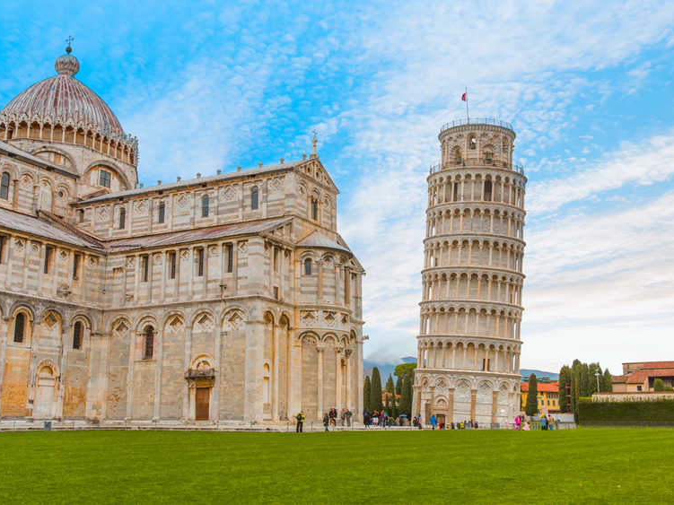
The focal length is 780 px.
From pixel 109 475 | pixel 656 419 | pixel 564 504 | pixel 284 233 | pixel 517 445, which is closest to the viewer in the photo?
pixel 564 504

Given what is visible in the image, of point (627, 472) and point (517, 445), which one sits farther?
point (517, 445)

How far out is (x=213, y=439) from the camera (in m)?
27.6

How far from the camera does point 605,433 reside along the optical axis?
131 feet

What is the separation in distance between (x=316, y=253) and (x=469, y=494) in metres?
34.6

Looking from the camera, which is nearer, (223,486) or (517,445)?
(223,486)

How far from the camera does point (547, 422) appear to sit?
51632 millimetres

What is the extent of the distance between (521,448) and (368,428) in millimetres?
20772

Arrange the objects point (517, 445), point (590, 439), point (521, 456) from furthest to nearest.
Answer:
point (590, 439)
point (517, 445)
point (521, 456)

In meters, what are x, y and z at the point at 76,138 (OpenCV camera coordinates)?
(-19.26, -8.43, 57.50)

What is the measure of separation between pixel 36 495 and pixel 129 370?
35176 mm

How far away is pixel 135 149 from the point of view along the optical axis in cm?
6250

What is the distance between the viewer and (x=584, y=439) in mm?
32201

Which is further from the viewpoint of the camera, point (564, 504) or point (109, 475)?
point (109, 475)

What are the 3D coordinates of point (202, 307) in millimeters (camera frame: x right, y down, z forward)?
(-7694, 3130, 44388)

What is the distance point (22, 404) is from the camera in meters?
42.5

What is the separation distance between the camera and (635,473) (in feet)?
52.9

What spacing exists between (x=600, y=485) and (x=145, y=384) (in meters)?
35.7

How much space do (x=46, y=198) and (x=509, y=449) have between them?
4025 centimetres

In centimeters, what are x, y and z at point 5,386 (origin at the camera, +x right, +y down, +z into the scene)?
(-1777, 717, 4169)

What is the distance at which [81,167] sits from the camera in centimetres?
5672

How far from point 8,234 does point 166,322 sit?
9.95m

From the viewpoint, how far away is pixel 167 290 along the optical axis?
46.1 metres
